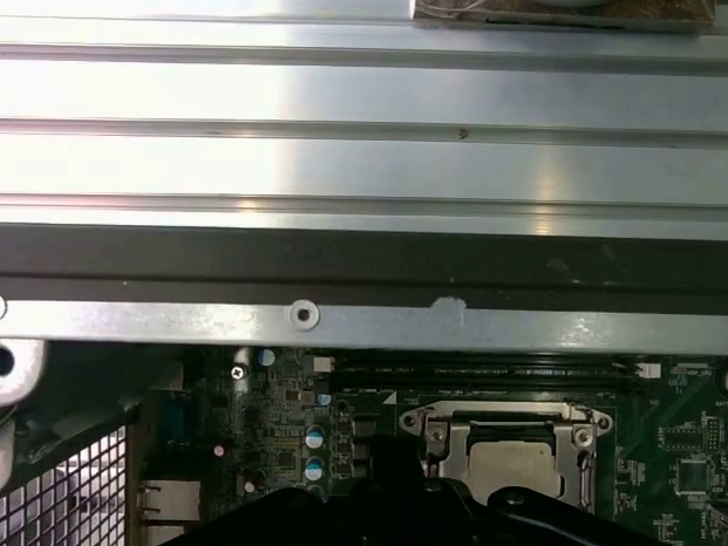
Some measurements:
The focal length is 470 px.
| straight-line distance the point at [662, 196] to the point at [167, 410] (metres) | 0.277 |
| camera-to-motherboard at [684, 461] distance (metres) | 0.223 |
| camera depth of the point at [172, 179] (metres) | 0.249 |
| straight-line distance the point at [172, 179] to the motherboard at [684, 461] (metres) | 0.296 |
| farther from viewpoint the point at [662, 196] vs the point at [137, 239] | point at [662, 196] |
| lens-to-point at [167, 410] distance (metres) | 0.211 |
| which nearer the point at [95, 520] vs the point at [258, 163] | point at [95, 520] |
